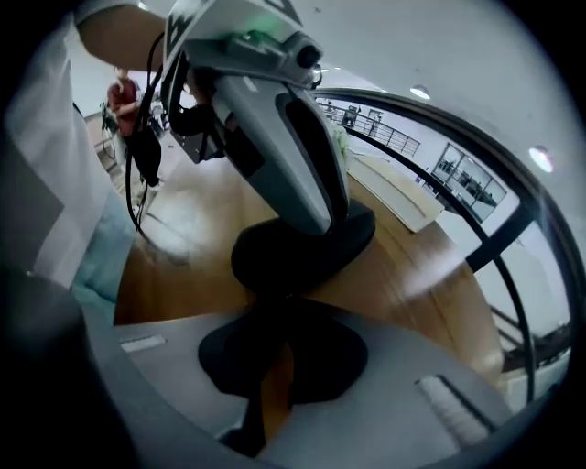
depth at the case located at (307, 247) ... 101 millimeters
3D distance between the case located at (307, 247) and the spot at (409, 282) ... 163 millimeters
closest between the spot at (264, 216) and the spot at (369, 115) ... the spot at (264, 216)
